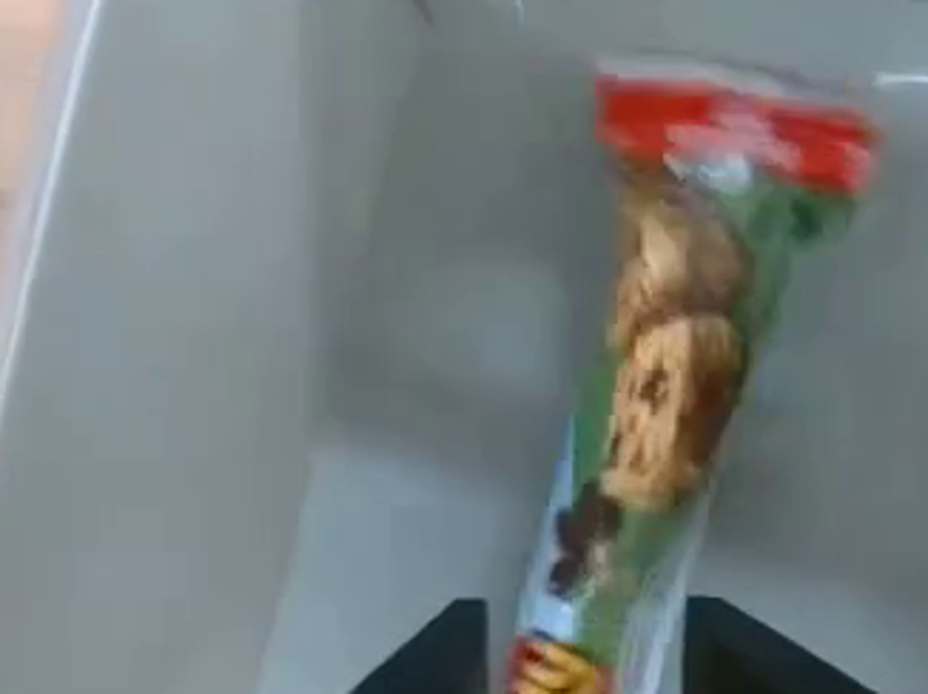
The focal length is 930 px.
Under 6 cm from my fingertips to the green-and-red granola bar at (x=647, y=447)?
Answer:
Yes
